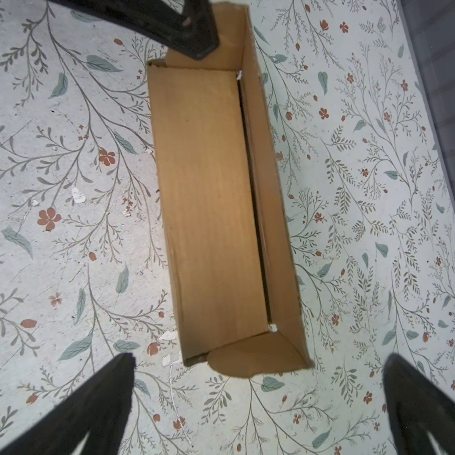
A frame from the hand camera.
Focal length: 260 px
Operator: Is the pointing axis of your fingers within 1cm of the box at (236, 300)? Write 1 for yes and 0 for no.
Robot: 0
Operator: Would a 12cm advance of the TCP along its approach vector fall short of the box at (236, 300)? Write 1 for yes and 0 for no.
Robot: 0
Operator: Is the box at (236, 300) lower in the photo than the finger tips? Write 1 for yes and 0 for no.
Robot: 0
